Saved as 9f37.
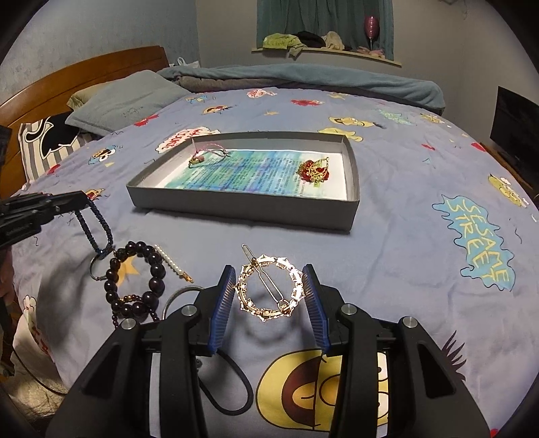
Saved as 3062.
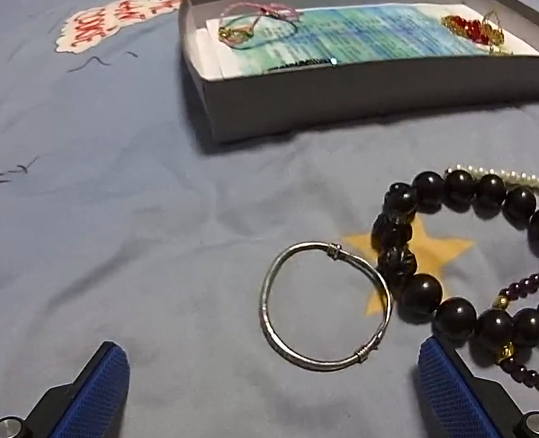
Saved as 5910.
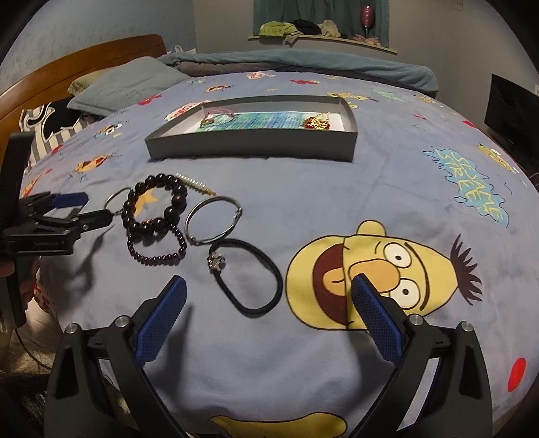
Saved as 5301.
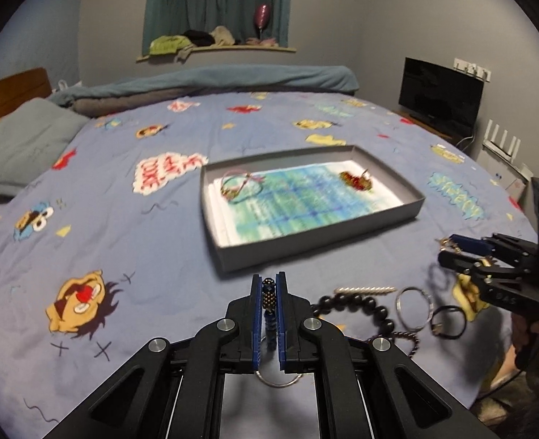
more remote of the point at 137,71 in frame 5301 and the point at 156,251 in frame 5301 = the point at 137,71 in frame 5301
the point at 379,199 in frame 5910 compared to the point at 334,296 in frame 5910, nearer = the point at 334,296 in frame 5910
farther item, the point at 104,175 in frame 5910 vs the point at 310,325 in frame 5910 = the point at 104,175 in frame 5910
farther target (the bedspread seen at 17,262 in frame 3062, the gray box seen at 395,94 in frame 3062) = the gray box
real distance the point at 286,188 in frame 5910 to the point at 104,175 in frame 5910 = 0.285 metres
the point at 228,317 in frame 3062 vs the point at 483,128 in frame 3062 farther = the point at 483,128 in frame 3062
